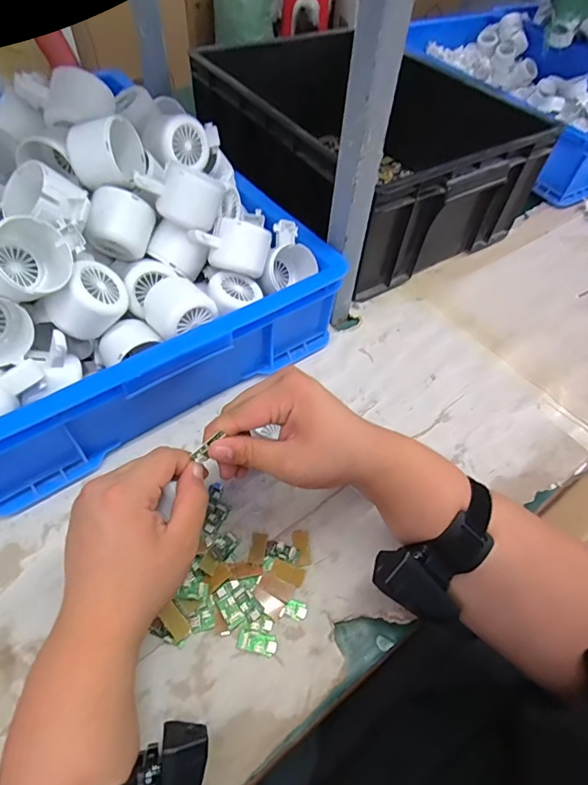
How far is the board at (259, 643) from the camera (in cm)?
36.3
